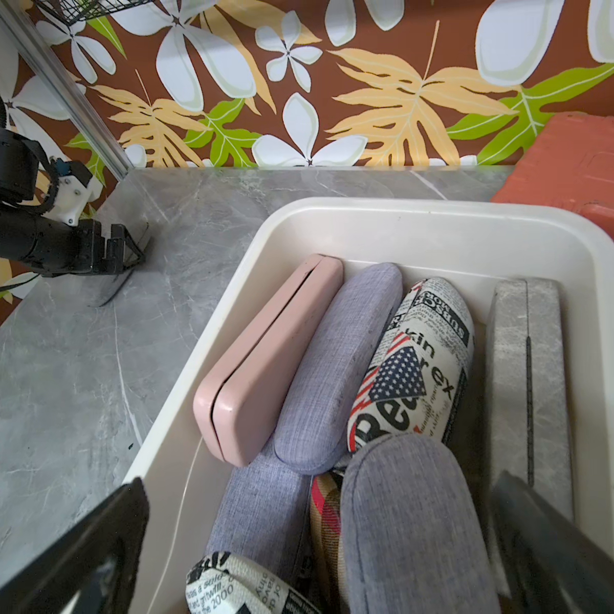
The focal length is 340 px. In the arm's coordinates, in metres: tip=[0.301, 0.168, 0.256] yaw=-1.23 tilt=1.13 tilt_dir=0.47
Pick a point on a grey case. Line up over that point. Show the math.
Grey case: at (524, 340)
Spot straight below the gripper: (347, 529)
Error right in the image: about 0.102 m
Error up in the image: about 0.090 m
Image right, in the arm's axes = (cos(yaw), sin(yaw)) = (cos(-1.23), sin(-1.23)) = (0.334, -0.942)
Image up, in the arm's axes = (-sin(yaw), cos(yaw)) = (0.942, 0.334)
Move = error right * image right + error up * image up = 0.102 * (0.334, -0.942) + 0.090 * (0.942, 0.334) = (0.119, -0.066) m
New position = tip + move = (0.301, 0.168) + (0.119, -0.066) = (0.420, 0.102) m
Distance to move = sqrt(0.119^2 + (-0.066)^2) = 0.136 m
Already lined up (within 0.02 m)? 0.136 >= 0.02, so no
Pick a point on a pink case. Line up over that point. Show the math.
Pink case: at (241, 391)
Spot straight below the gripper: (347, 529)
Error right in the image: about -0.058 m
Error up in the image: about 0.065 m
Image right, in the arm's axes = (cos(yaw), sin(yaw)) = (cos(-1.23), sin(-1.23)) = (0.334, -0.942)
Image up, in the arm's axes = (-sin(yaw), cos(yaw)) = (0.942, 0.334)
Move = error right * image right + error up * image up = -0.058 * (0.334, -0.942) + 0.065 * (0.942, 0.334) = (0.042, 0.076) m
New position = tip + move = (0.301, 0.168) + (0.042, 0.076) = (0.343, 0.244) m
Distance to move = sqrt(0.042^2 + 0.076^2) = 0.087 m
Already lined up (within 0.02 m)? 0.087 >= 0.02, so no
